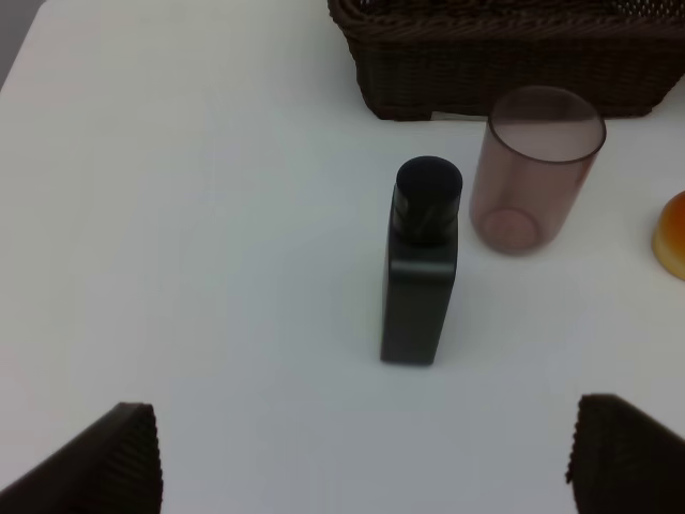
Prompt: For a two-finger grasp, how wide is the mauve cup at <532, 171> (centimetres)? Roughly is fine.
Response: Around 6 centimetres

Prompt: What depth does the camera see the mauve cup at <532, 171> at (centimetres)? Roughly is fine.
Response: Around 37 centimetres

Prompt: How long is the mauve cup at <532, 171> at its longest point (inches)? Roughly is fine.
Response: Around 4 inches

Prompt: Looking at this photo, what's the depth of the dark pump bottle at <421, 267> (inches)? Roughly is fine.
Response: Around 12 inches

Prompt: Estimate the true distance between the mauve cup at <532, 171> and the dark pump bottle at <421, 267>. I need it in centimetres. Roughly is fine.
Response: Around 10 centimetres

